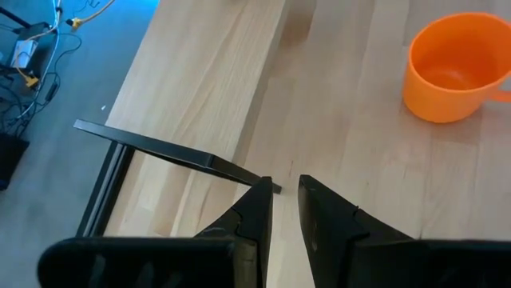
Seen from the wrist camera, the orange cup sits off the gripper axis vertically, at 1.5 inches up.
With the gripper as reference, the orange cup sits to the right.
